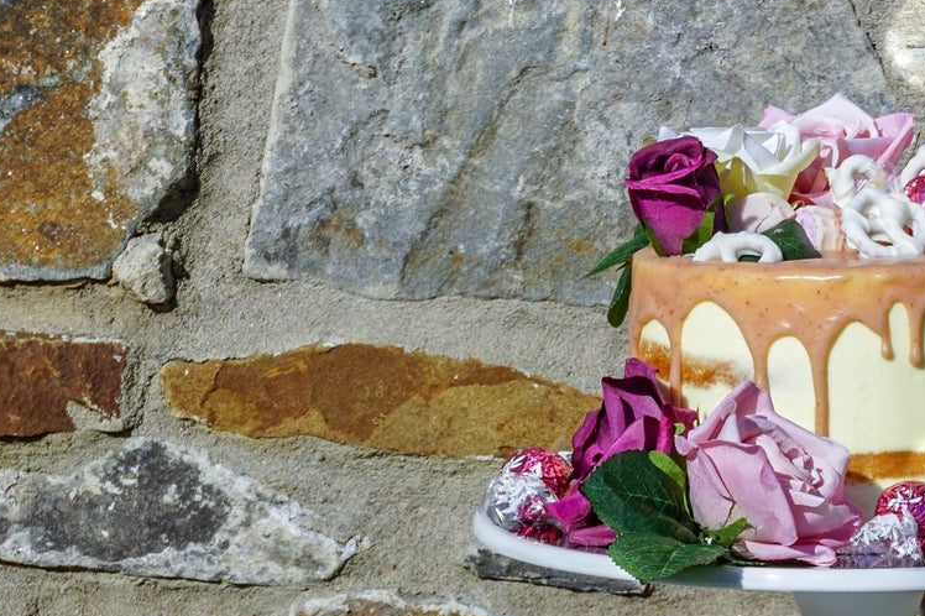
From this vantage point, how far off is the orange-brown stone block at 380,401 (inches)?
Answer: 56.5in
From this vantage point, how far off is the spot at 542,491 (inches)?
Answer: 46.5in
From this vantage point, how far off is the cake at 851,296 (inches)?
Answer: 44.8in
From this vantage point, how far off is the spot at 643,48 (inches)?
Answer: 55.7in
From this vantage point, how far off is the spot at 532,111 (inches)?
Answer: 55.9in
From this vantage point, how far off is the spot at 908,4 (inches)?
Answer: 55.4in
